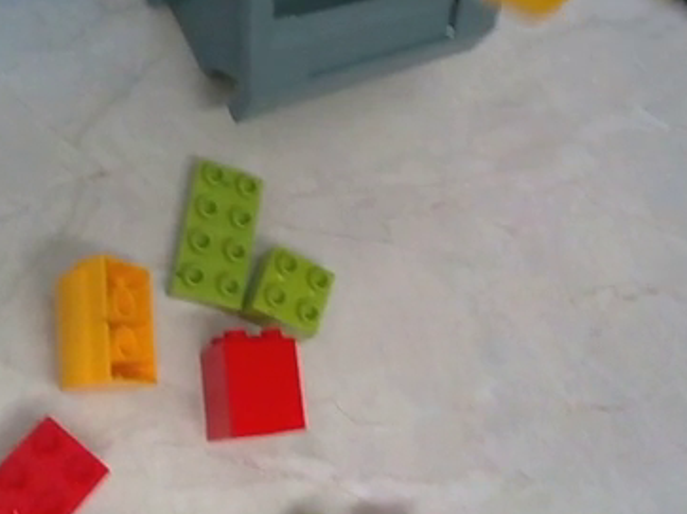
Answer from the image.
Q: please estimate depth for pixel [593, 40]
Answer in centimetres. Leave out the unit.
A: 50.4
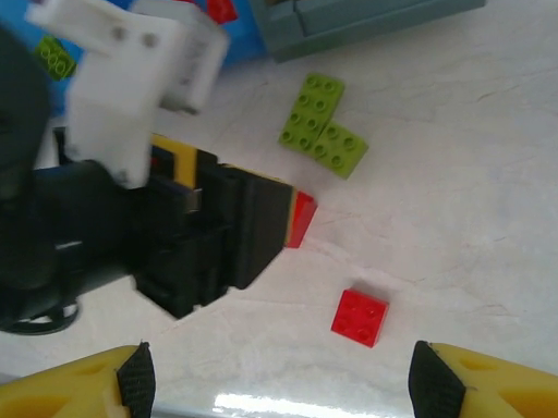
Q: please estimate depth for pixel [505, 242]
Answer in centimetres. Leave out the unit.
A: 28.8
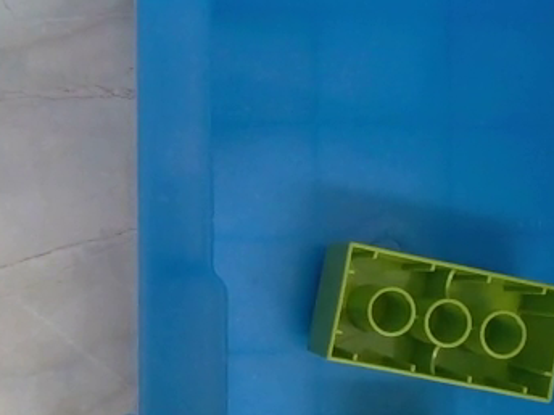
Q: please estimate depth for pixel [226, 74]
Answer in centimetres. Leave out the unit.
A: 18.8
